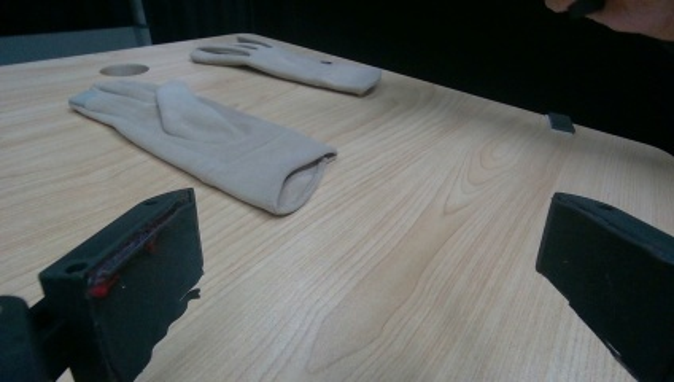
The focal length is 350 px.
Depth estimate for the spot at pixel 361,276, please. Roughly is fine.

0.17 meters

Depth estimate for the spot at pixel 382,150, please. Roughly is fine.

0.28 meters

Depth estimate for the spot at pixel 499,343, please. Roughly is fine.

0.14 meters

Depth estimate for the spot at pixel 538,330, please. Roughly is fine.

0.15 meters

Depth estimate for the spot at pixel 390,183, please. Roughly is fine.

0.24 meters

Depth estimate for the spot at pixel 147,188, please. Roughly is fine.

0.21 meters

